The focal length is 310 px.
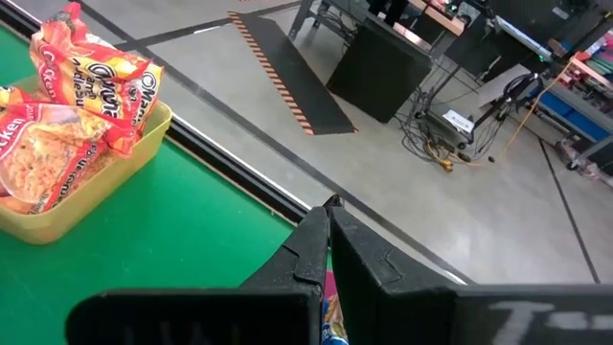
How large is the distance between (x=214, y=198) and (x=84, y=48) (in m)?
0.208

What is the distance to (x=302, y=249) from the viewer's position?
74mm

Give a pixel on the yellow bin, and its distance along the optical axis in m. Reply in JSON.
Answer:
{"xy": [91, 187], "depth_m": 0.299}

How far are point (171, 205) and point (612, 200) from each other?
538.4 cm

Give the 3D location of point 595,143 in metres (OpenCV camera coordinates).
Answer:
(3.715, -0.338, 3.948)

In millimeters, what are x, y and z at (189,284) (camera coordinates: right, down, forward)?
(-118, 117, 319)

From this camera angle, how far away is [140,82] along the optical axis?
1.097ft

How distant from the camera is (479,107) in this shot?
140.75 inches

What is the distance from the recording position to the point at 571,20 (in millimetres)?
2274

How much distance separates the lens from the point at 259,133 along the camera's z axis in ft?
6.199

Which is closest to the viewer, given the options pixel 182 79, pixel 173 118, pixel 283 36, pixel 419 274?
pixel 419 274

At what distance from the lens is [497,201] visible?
2.634 metres

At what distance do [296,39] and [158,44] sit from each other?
137.7cm

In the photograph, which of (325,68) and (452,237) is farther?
(325,68)

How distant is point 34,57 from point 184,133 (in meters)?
0.170

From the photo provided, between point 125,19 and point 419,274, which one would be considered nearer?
point 419,274

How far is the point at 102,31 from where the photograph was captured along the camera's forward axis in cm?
188.7

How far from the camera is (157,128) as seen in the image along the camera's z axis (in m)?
0.362
